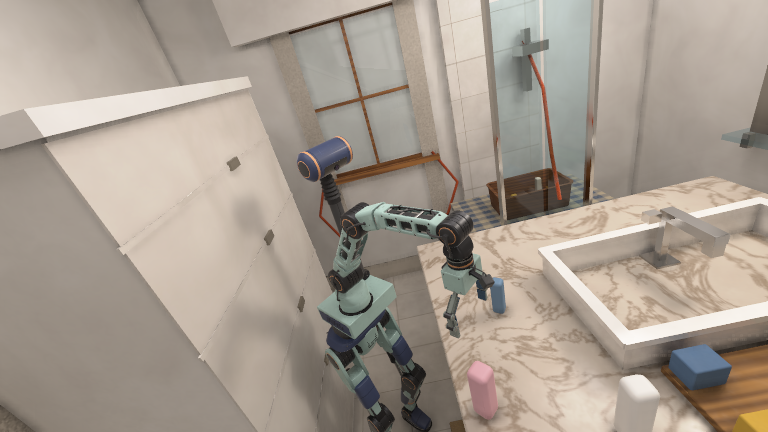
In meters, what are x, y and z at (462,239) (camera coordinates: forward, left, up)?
(0.704, -0.175, -0.052)

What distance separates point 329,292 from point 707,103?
2729 mm

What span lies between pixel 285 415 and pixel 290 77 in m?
2.088

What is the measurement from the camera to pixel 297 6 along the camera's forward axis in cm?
204.1

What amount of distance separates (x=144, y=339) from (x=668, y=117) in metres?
3.263

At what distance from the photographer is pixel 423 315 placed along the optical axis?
259.7cm

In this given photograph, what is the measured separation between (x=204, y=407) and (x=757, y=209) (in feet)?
7.490

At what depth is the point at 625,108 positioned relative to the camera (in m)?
2.537

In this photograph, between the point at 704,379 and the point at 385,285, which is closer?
the point at 704,379

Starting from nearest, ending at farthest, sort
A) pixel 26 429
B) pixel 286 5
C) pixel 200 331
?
1. pixel 200 331
2. pixel 26 429
3. pixel 286 5

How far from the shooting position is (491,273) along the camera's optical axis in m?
1.588

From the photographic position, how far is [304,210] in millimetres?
2791

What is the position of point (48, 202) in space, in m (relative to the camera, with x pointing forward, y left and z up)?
(0.645, 0.684, 0.028)

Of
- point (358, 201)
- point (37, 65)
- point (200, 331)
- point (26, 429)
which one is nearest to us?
point (200, 331)

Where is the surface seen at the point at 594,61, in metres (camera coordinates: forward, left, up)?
(1.613, -1.073, 0.787)

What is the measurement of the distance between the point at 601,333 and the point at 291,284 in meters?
1.289

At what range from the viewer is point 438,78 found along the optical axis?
2.368m

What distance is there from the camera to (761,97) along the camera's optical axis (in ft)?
5.400

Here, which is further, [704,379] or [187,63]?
[187,63]

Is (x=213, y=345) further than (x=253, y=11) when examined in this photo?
No

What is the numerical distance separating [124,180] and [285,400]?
0.953 meters

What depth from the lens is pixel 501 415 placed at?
100.5 centimetres

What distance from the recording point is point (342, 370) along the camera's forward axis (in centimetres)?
134.5
